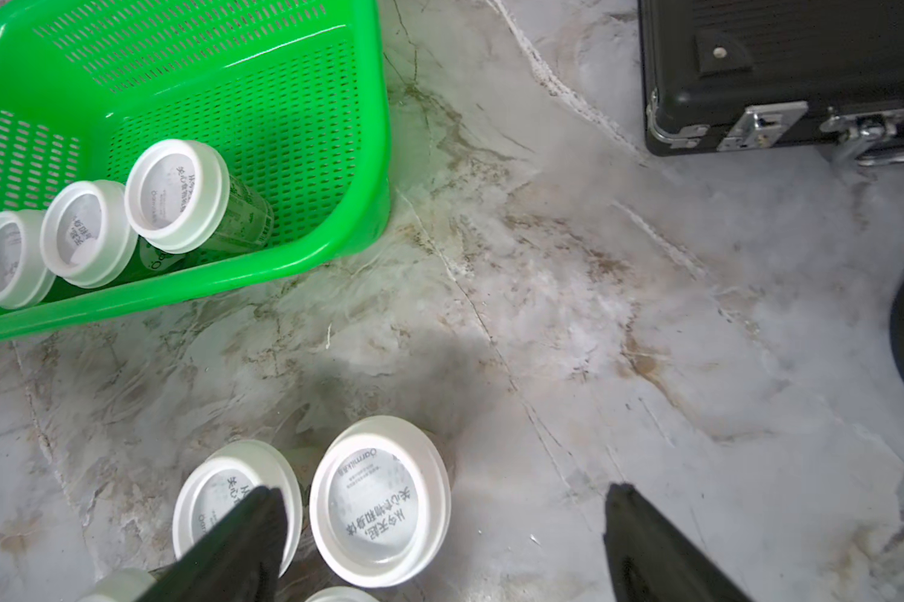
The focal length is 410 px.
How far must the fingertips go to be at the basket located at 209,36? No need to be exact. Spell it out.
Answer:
Forty-two centimetres.
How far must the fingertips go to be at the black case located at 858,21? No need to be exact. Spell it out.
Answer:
Twenty-eight centimetres.
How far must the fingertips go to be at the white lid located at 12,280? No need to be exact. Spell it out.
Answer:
Thirty-nine centimetres.
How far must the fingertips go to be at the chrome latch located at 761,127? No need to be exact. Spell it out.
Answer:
Twenty-four centimetres.
